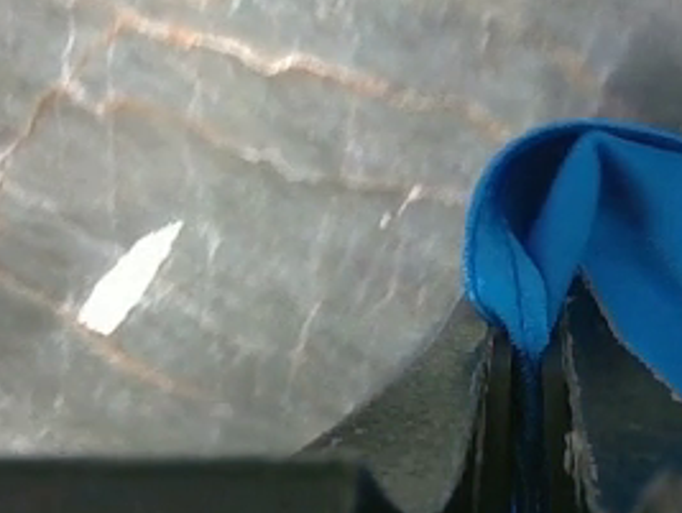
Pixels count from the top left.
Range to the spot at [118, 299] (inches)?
Approximately 9.3 inches.
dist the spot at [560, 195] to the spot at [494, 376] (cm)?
Estimated: 5.6 centimetres.
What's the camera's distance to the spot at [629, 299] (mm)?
The spot at [629, 299] sits about 166 millimetres away.
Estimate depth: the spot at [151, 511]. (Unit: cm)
3.6 centimetres or so.
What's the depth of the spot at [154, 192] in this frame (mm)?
I'd estimate 211 millimetres.
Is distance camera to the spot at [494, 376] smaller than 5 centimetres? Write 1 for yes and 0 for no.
0
